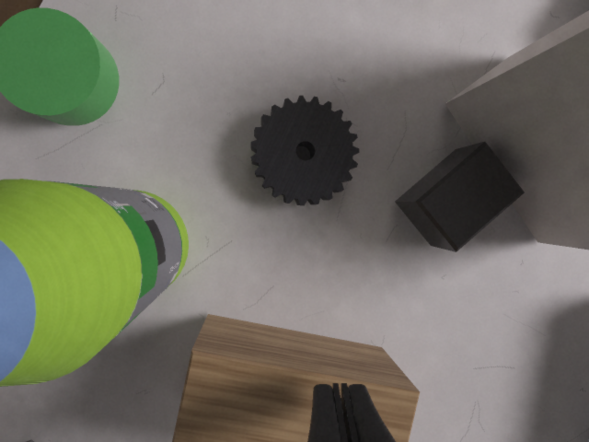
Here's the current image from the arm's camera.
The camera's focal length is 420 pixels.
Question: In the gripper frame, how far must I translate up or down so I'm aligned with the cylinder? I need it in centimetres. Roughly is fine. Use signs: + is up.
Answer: 10

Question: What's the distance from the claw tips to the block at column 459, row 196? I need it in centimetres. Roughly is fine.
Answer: 8

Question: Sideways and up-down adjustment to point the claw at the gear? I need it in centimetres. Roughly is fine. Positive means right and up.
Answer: -1, 8

